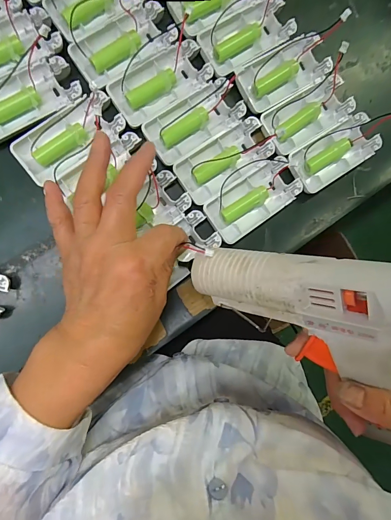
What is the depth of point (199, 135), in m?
0.297
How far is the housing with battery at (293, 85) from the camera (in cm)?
31.2
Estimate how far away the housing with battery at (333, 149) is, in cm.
32.0
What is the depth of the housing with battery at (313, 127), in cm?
31.5
